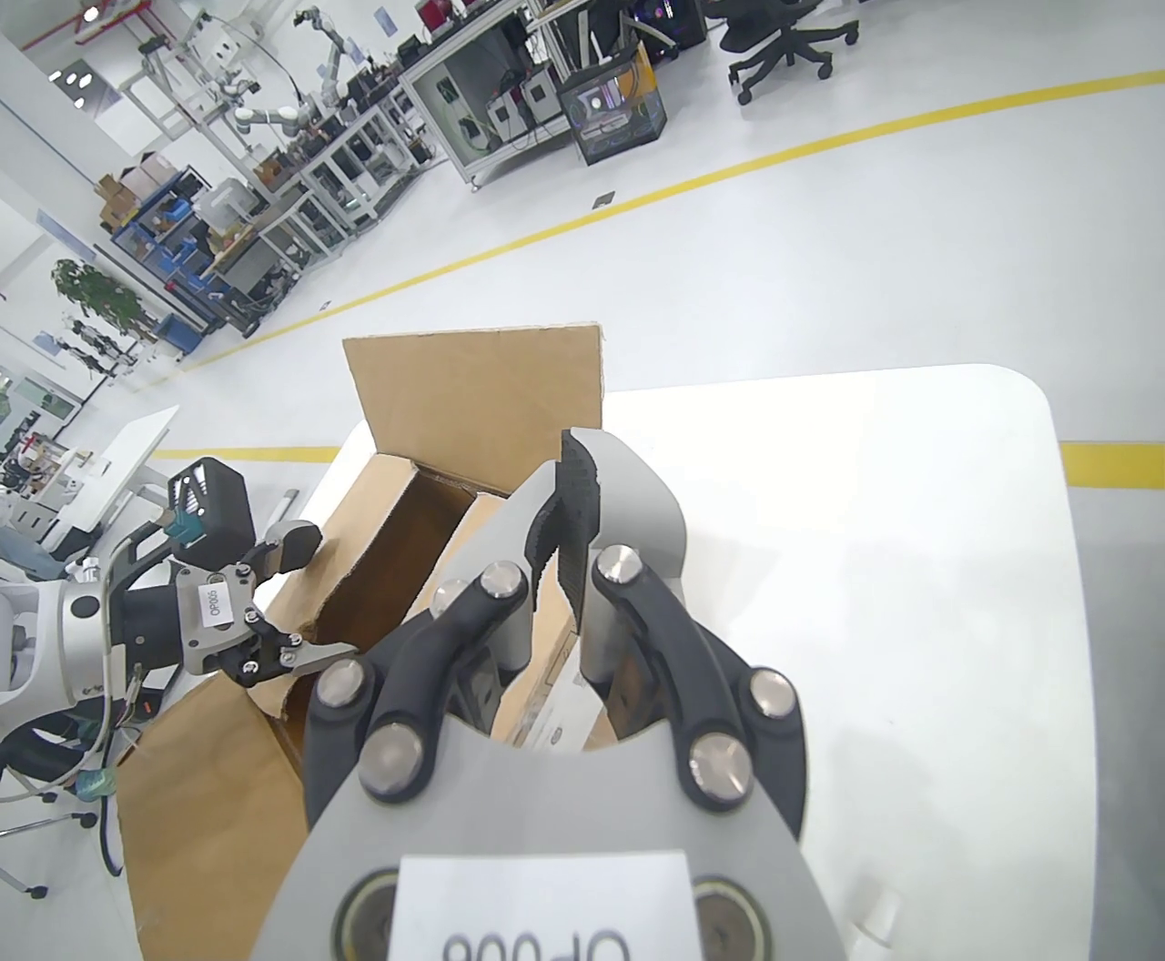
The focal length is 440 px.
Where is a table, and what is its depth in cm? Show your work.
Position in the image: (866, 546)
Opposite edges: (833, 374), (877, 879)
Apparent span = √((877 − 833)² + (879 − 374)²) = 507 px
Actual span ≈ 39.3 cm
Depth = focal length × actual span ÷ apparent span = 440 × 39.3 ÷ 507 = 34.1 cm
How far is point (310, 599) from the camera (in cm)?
37.3
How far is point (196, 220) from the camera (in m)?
3.925
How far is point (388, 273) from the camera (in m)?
3.238
